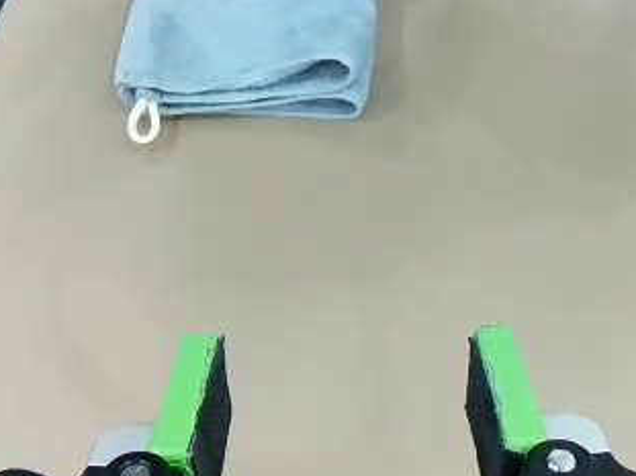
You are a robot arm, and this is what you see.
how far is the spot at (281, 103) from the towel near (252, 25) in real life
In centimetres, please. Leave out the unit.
7.2
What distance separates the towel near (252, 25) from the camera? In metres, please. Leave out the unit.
0.529
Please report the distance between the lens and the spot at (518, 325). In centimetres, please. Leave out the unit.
43.2
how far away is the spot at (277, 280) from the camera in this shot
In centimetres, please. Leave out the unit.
44.6
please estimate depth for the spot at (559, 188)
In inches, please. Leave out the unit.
18.8
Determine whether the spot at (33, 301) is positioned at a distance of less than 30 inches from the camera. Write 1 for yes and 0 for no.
1
